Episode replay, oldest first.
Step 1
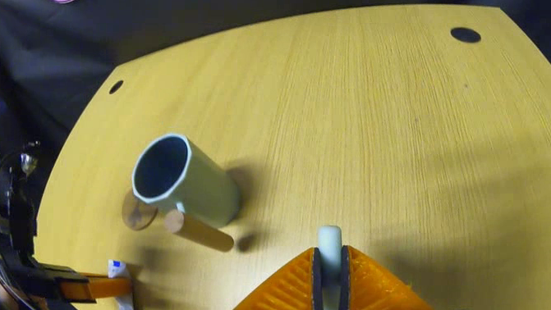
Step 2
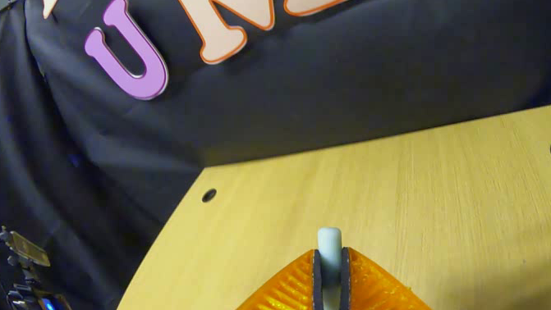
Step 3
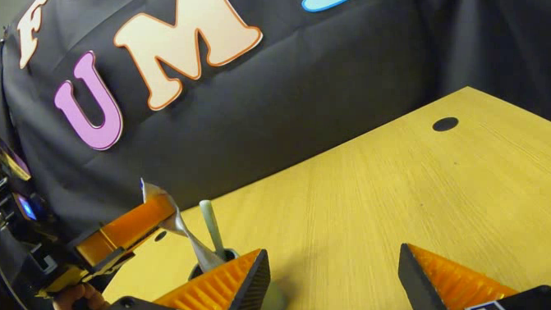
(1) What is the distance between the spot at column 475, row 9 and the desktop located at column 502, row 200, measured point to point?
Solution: It's about 605 mm.
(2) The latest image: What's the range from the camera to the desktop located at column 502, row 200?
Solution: That's 210 mm.
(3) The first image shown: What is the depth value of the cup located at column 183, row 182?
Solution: Its depth is about 217 mm.
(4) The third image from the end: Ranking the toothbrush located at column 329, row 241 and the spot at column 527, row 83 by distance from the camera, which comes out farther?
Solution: The spot at column 527, row 83 is further.
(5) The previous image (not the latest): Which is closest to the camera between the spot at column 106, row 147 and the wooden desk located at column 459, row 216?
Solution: The wooden desk located at column 459, row 216 is the nearer one.
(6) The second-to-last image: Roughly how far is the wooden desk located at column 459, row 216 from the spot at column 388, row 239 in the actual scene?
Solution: It's about 117 mm.
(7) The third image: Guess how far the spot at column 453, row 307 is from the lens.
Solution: Roughly 67 mm.
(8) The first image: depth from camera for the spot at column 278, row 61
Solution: Depth: 421 mm.
